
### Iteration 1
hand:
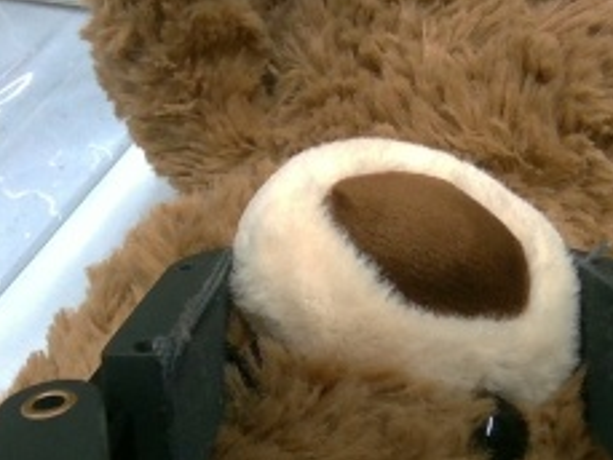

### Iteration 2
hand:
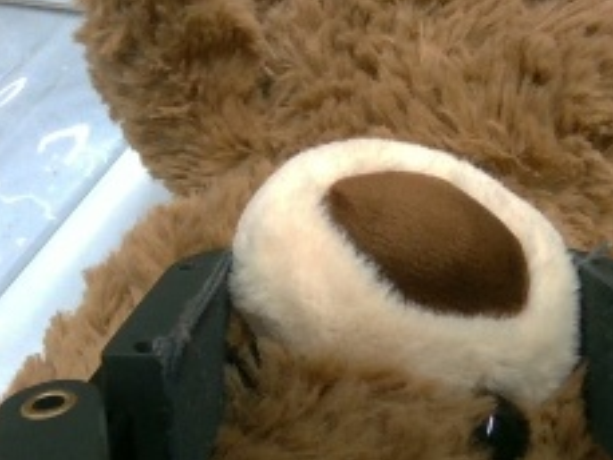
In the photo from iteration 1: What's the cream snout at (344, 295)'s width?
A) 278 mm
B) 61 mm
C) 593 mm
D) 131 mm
B
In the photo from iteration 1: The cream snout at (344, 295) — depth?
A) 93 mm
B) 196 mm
A
